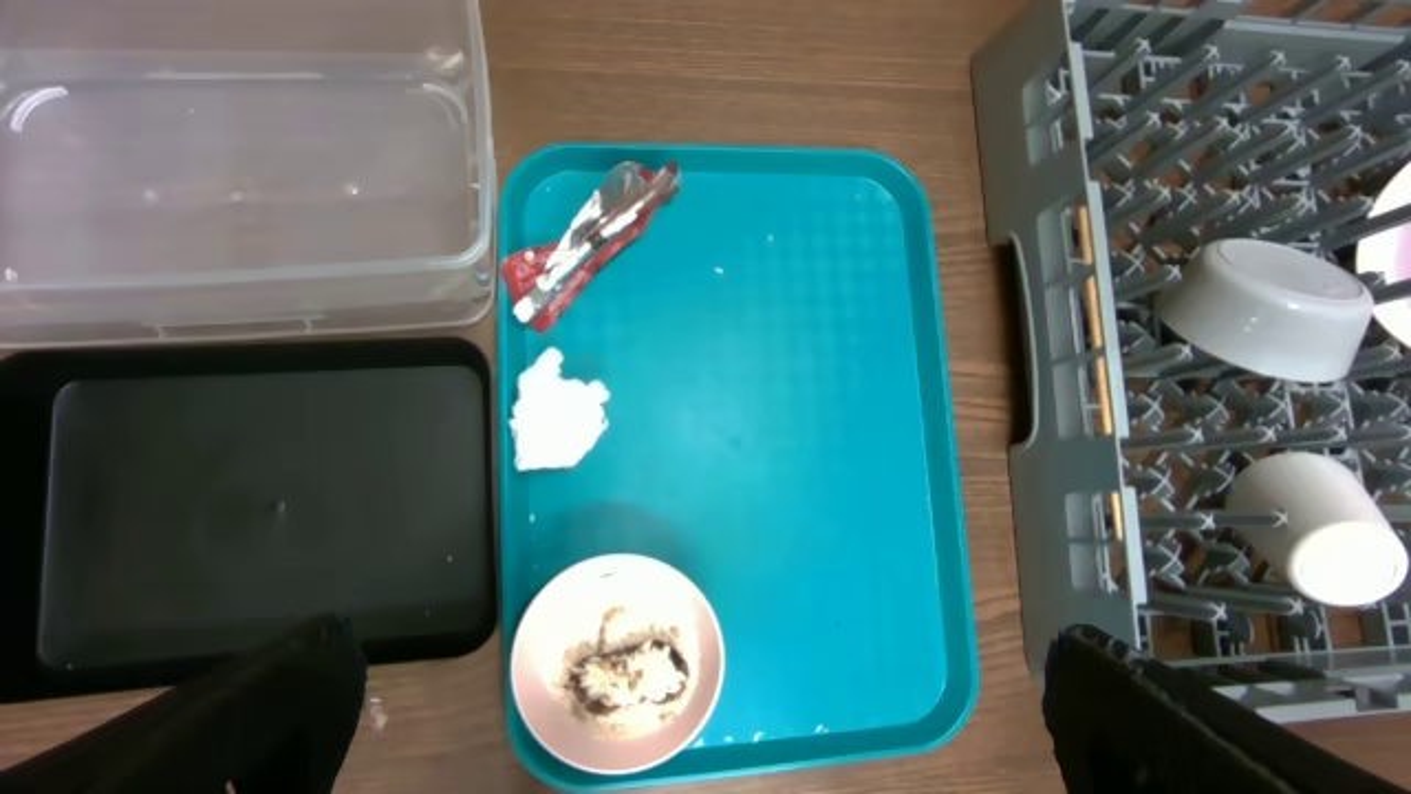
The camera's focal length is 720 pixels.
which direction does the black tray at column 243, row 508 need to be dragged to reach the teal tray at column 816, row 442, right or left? right
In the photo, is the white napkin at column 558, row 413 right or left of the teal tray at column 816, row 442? left
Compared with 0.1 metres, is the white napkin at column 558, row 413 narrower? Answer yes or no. yes
